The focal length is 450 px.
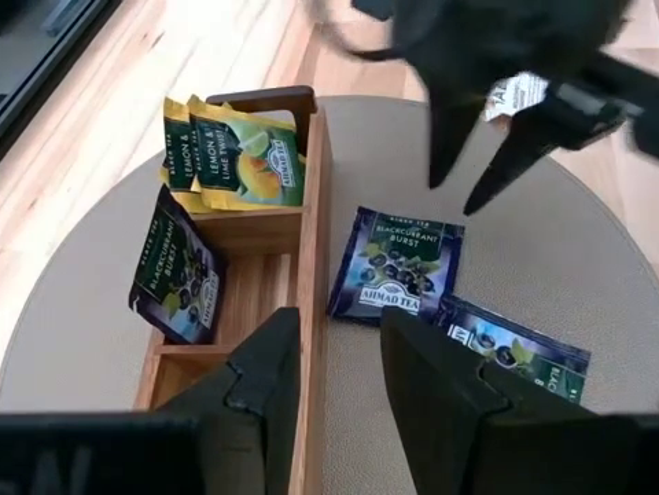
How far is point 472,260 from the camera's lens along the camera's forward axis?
0.263 metres

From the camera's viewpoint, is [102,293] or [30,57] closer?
[102,293]

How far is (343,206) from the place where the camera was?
0.296 meters

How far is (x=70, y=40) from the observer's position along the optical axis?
1.451ft

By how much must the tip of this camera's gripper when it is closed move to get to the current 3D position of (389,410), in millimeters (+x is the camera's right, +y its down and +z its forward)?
(26, 61, 112)

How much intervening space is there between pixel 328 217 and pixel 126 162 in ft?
0.598

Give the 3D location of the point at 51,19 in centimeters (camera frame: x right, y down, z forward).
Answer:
(-148.0, -121.1, 226.7)

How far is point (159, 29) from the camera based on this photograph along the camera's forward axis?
0.456 m

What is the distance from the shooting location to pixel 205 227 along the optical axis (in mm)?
241

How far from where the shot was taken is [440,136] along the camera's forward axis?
0.787ft

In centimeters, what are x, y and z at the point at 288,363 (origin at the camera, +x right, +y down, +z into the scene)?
(-0.8, 2.2, 8.4)

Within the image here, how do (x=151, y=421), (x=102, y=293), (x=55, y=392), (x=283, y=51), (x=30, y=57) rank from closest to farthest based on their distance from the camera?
(x=151, y=421) → (x=55, y=392) → (x=102, y=293) → (x=283, y=51) → (x=30, y=57)

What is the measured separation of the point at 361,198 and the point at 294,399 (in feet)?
0.711

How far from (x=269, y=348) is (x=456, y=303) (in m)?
0.185

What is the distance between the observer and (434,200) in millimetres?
290

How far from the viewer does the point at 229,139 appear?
0.833 feet

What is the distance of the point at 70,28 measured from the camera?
45.1cm

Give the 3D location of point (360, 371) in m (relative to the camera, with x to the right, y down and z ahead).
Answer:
(0.016, 0.065, 0.235)

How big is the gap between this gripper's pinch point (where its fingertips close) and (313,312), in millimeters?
99

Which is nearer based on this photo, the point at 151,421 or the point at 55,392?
the point at 151,421

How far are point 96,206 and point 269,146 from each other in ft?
0.509

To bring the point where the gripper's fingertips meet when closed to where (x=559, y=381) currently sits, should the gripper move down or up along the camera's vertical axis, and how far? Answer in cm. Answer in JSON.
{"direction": "down", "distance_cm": 4.4}

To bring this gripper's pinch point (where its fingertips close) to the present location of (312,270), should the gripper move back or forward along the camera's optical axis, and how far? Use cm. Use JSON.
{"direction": "forward", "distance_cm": 10.7}

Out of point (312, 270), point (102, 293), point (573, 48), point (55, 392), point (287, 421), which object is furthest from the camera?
point (102, 293)

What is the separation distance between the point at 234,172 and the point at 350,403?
13.8cm

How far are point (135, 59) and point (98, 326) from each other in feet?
0.957

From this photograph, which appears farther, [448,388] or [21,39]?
[21,39]
